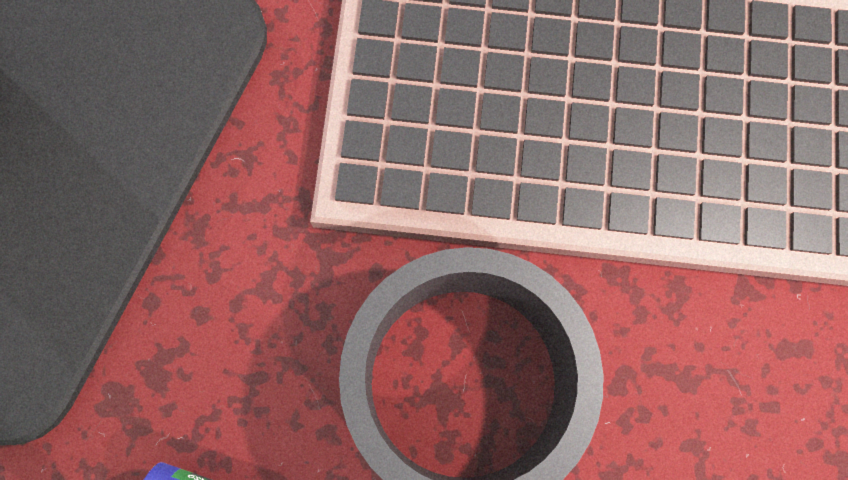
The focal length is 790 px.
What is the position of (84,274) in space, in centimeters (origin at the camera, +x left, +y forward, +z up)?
(14.0, 32.7, -1.4)

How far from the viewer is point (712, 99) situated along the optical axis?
34.0cm

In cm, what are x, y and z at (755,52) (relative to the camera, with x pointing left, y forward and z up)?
(-14.4, 34.5, 8.2)

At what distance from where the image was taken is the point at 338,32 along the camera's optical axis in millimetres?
349

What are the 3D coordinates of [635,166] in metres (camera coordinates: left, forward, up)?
(-0.089, 0.333, 0.031)

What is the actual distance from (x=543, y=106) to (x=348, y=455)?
0.547ft

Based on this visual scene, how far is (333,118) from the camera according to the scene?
33.9 centimetres

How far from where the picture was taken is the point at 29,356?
31.9cm

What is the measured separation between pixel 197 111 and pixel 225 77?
1.9 cm

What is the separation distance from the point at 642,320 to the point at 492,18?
146mm

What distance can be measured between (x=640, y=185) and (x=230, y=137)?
0.586 feet

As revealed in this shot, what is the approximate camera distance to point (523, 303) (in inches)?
12.42

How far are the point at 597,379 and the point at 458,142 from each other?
0.376ft

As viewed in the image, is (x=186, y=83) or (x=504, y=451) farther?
(x=186, y=83)

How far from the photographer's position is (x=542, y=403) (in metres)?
0.33

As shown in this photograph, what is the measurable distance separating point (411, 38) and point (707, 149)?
135 mm

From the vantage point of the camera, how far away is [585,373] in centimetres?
28.3

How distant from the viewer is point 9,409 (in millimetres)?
314

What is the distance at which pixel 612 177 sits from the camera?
0.33 meters
